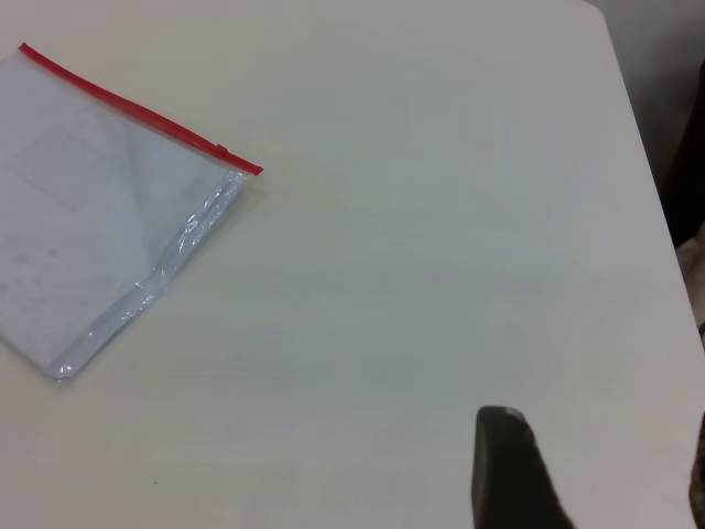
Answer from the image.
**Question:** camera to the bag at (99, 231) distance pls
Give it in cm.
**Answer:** 56.1

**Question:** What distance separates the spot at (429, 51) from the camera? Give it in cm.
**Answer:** 67.8

